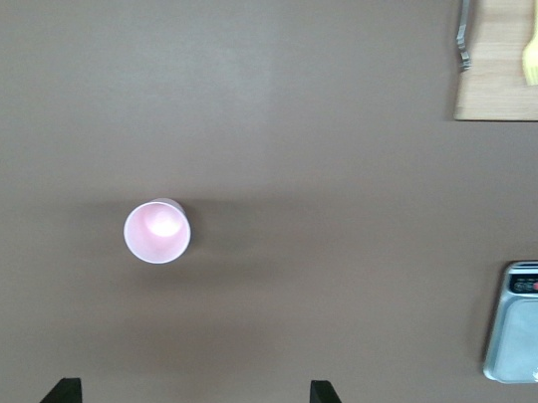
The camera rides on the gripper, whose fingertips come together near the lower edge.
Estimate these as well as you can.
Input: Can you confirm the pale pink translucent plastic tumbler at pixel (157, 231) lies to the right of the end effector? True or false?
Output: False
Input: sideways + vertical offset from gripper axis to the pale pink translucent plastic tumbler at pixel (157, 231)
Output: Shift 0.079 meters left and 0.046 meters up.
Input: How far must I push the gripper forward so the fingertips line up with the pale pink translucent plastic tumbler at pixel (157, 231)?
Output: 0.377 meters more.
